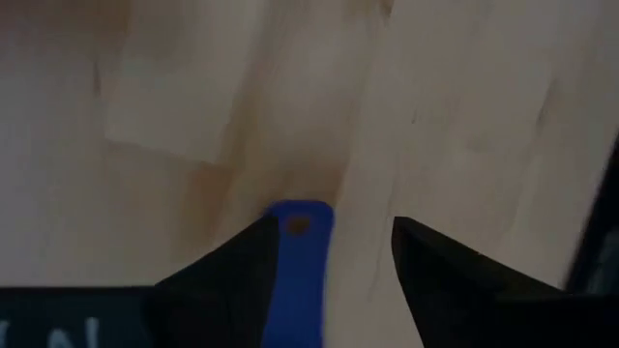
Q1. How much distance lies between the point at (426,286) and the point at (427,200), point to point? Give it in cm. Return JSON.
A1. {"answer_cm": 6.9}

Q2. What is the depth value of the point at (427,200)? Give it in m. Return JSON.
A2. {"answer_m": 0.145}

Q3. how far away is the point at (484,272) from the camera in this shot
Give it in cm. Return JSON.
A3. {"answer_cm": 6.6}

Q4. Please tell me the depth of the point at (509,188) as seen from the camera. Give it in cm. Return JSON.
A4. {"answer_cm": 15.6}

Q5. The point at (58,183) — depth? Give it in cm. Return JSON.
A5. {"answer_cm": 10.5}

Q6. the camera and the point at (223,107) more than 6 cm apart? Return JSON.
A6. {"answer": true}

